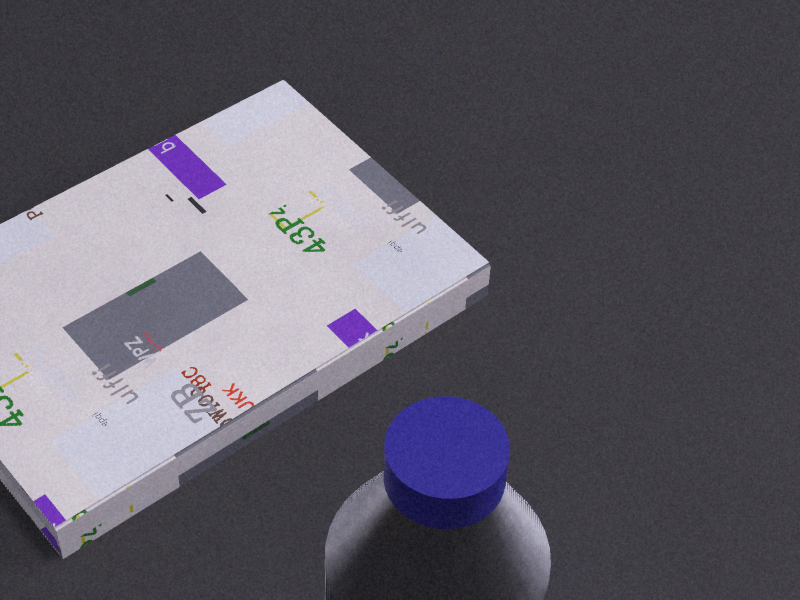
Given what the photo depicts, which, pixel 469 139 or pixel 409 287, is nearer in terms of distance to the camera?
pixel 409 287

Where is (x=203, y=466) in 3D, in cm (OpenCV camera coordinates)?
(-6.9, 5.8, 57.7)

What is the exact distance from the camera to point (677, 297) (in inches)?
25.15

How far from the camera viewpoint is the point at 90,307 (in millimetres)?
603

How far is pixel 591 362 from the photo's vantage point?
61.7 centimetres

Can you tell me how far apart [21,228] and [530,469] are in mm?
213

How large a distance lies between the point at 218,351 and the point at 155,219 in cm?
7.0

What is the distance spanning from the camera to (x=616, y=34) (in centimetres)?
74.0

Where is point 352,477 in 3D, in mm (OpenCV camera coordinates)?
(-17, 62, 580)

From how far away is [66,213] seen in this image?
633mm

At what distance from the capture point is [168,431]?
56.8 cm

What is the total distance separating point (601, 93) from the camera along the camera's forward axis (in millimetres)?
714

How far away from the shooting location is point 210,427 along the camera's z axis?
1.868 feet

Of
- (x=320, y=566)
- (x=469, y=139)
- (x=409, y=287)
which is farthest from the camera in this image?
(x=469, y=139)

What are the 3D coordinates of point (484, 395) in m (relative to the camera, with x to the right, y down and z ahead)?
(0.031, 0.035, 0.605)

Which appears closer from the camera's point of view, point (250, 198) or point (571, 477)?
point (571, 477)

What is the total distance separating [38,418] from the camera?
0.570 metres

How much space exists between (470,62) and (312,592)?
0.274m

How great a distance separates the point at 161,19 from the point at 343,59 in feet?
0.280

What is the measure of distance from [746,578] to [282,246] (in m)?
0.209

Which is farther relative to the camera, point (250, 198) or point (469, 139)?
point (469, 139)

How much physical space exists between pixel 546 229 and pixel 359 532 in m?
0.269

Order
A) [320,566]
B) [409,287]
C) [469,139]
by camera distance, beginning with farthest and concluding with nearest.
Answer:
[469,139] → [409,287] → [320,566]
